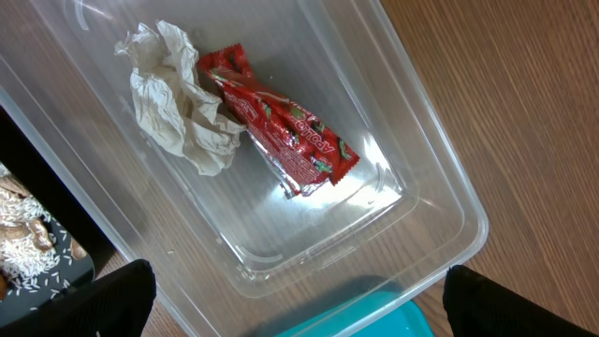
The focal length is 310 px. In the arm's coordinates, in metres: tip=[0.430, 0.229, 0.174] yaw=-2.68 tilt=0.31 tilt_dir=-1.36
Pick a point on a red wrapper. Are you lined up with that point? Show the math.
Red wrapper: pixel (311, 158)
Spot straight below the gripper: (285, 181)
Gap right in the image ~ 0.018 m
Gap up in the image ~ 0.021 m
Image right, in the arm's axes = (cos(yaw), sin(yaw)) = (cos(-2.68), sin(-2.68)) = (-0.895, -0.445)
Image up, in the arm's axes = (-sin(yaw), cos(yaw)) = (0.445, -0.895)
Move = gap right * image right + gap up * image up = 0.018 * (-0.895, -0.445) + 0.021 * (0.445, -0.895) = (-0.007, -0.027) m
Goal = tip + move = (0.430, 0.229) + (-0.007, -0.027) = (0.423, 0.202) m
Length of the move = sqrt((-0.007)**2 + (-0.027)**2) = 0.028 m
Lined up (within 0.02 m)? 0.028 >= 0.02, so no
